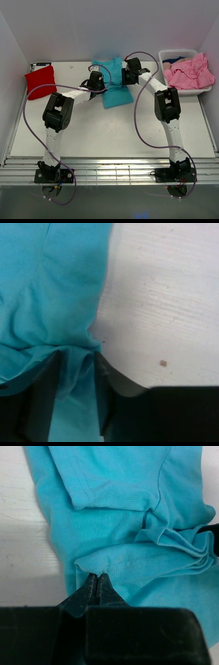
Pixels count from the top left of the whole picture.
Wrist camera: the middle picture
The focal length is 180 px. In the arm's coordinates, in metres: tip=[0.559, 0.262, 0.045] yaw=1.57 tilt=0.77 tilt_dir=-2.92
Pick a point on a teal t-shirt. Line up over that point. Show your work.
Teal t-shirt: at (29, 282)
Where the gripper would land: (76, 355)
Offset right in the image ≈ -0.044 m
Offset up in the image ≈ 0.061 m
Image right, in the arm's axes = (cos(yaw), sin(yaw)) = (cos(1.57), sin(1.57)) = (0.001, 1.000)
Image up, in the arm's axes = (-sin(yaw), cos(yaw)) = (-1.000, 0.001)
Move = offset right * image right + offset up * image up = -0.044 * (0.001, 1.000) + 0.061 * (-1.000, 0.001) = (-0.061, -0.044) m
Target = tip + move = (0.559, 0.262) + (-0.061, -0.044) = (0.498, 0.218) m
Distance to move = sqrt((-0.061)^2 + (-0.044)^2) = 0.075 m
Lined up before the move (within 0.02 m)? 0.075 >= 0.02, so no
